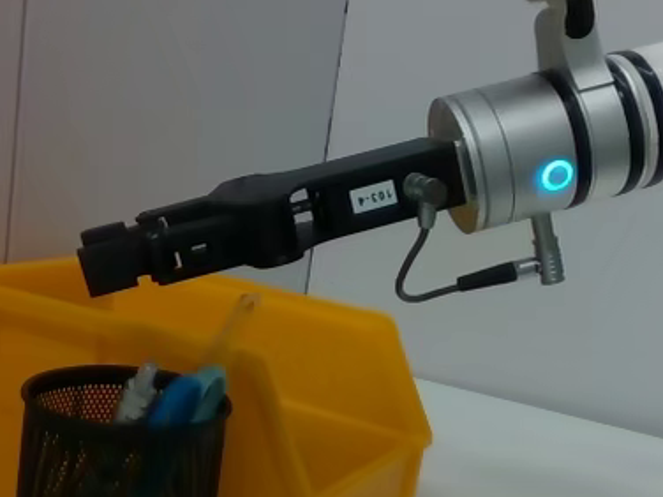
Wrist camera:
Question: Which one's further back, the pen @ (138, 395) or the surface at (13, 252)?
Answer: The surface at (13, 252)

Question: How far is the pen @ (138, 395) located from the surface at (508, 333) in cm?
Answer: 52.7 centimetres

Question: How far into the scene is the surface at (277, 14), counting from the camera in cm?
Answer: 81.0 centimetres

